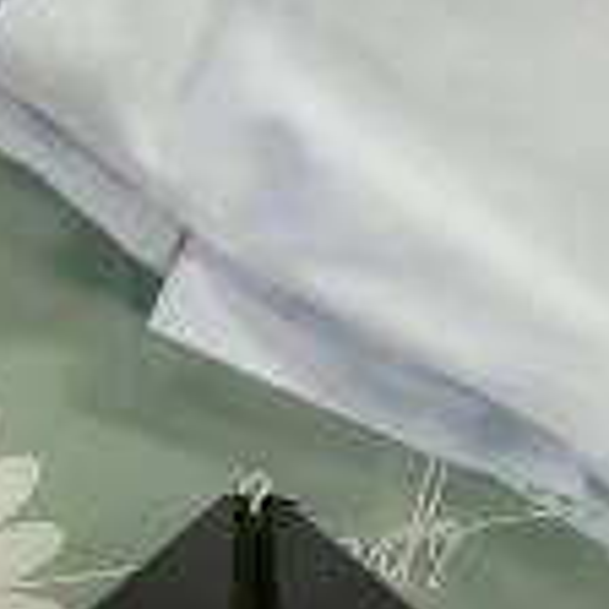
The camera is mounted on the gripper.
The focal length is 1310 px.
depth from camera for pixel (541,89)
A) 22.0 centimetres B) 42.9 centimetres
B)
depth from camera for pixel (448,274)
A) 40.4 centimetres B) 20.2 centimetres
A)
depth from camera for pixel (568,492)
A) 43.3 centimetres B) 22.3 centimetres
A)
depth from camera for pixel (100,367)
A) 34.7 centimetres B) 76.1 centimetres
A)
